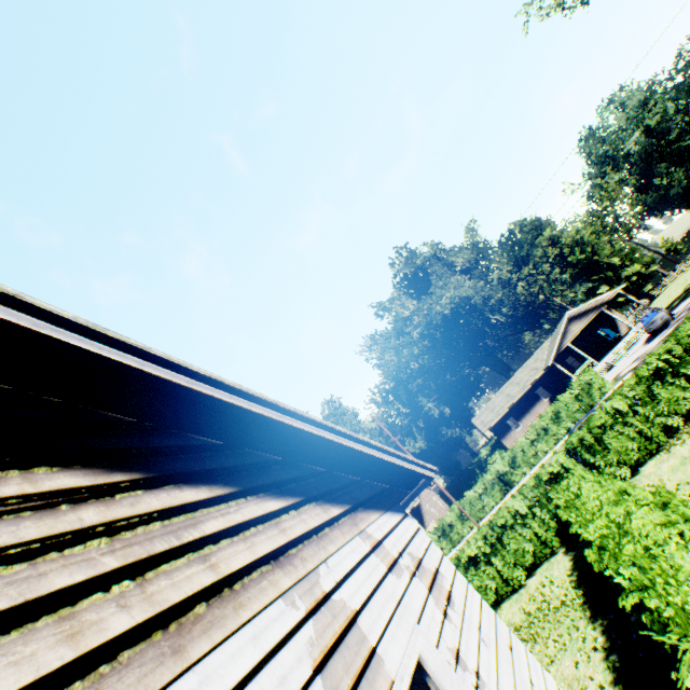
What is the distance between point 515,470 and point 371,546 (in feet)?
94.2

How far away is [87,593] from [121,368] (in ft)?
4.36

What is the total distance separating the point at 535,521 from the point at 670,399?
254 inches

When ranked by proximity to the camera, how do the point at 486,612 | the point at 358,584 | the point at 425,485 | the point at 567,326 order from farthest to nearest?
the point at 567,326
the point at 425,485
the point at 486,612
the point at 358,584

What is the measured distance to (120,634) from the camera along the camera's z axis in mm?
1609

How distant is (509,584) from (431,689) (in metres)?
9.98

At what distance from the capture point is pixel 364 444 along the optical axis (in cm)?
480

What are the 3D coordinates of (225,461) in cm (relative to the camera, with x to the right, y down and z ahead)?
(-111, 109, 322)

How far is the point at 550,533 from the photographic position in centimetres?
1227

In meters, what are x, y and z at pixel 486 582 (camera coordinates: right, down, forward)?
(5.17, 8.67, 12.58)

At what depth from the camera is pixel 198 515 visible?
2.49 m

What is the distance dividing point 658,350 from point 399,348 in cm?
5158

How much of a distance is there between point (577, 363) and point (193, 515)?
58.0m

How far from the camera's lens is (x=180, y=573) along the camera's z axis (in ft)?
6.73

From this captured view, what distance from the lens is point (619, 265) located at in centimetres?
5659

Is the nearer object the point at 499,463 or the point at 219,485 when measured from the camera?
the point at 219,485

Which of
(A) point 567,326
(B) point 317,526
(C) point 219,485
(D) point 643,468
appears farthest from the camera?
(A) point 567,326

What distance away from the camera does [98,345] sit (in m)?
2.36

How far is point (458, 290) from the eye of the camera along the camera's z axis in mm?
55906

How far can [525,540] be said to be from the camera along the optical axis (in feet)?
40.8

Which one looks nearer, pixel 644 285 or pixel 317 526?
pixel 317 526

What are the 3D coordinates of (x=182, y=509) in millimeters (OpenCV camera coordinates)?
(-1146, 1162, 2438)

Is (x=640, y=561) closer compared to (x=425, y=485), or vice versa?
(x=640, y=561)
